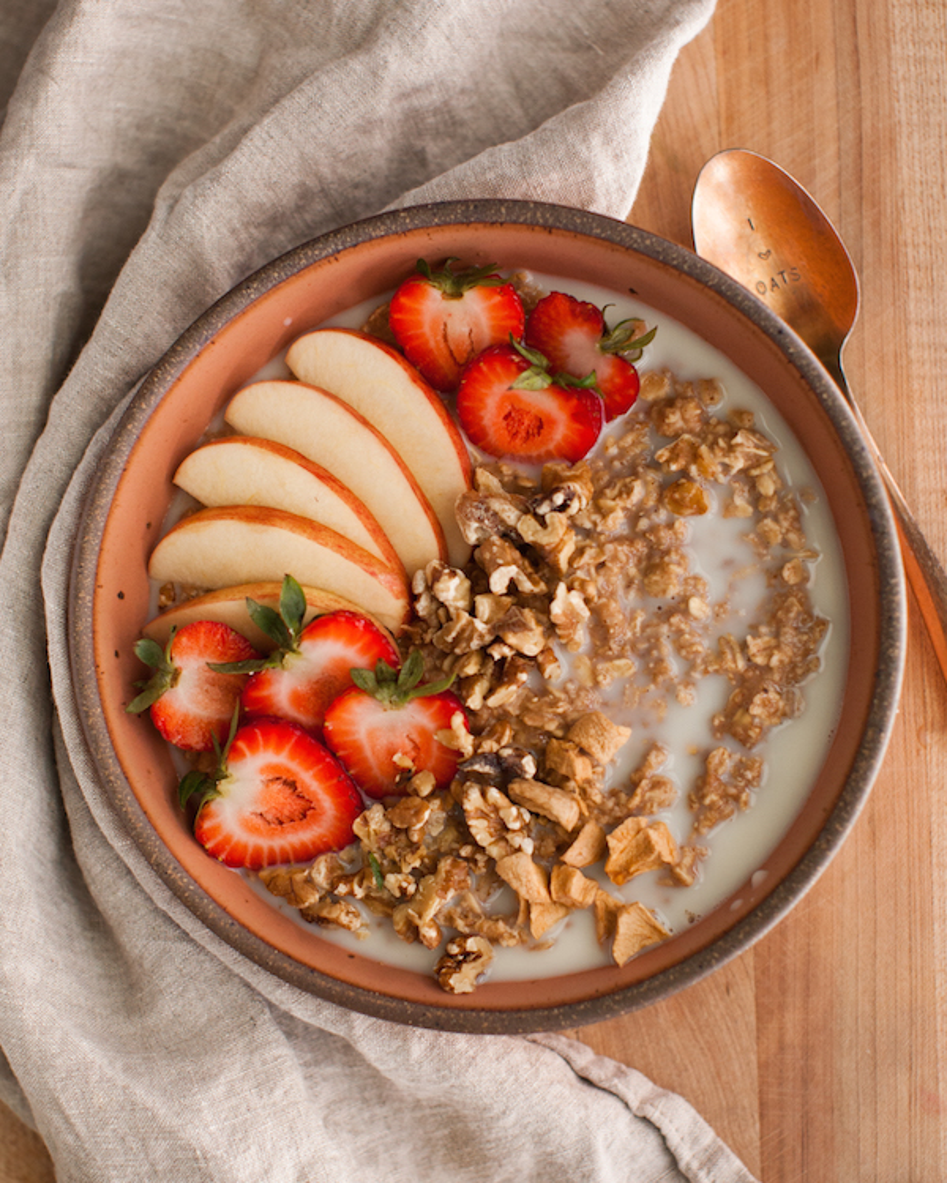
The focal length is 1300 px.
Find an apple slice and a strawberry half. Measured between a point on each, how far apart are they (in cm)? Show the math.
Apple slice: pixel (275, 559), depth: about 30.3 cm
Strawberry half: pixel (308, 658), depth: about 30.1 cm
Offset across the image: about 2.5 cm
Depth offset = 30.3 - 30.1 = 0.2 cm
Total distance = sqrt(offset across the image^2 + depth offset^2) = sqrt(2.5^2 + 0.2^2) = 2.5 cm
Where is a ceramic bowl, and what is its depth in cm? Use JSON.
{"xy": [235, 365], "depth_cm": 31.3}
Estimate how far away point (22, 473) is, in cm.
32.4
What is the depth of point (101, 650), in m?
0.301
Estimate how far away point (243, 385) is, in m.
0.322
